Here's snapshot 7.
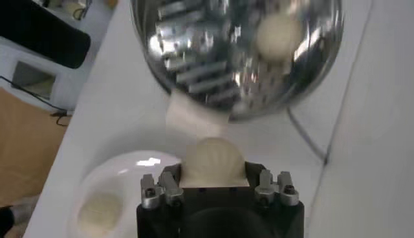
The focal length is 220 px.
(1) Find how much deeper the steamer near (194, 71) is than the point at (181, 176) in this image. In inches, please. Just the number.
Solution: 4.5
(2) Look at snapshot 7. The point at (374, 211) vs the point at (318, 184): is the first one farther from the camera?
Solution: Nope
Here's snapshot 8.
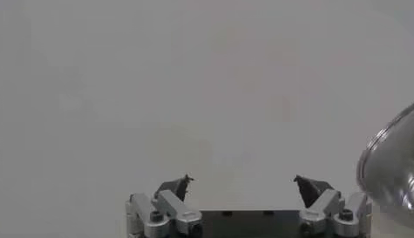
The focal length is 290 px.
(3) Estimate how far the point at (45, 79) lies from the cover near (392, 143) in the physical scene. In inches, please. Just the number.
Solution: 22.2
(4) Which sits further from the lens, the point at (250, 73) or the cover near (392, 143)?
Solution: point at (250, 73)
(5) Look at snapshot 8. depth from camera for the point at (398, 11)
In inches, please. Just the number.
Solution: 21.7
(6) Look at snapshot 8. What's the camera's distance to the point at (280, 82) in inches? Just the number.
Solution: 21.6
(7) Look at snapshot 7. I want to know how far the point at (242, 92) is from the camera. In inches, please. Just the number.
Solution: 13.7
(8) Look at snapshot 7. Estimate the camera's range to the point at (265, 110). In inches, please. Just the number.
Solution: 11.2
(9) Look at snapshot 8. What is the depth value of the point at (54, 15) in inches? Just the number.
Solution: 21.2
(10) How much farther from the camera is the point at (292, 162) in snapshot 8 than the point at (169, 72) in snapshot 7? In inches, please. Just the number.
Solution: 8.0
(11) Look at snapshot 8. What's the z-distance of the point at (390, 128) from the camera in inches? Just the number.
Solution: 13.3
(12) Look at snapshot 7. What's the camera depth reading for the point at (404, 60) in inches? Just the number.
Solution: 18.0
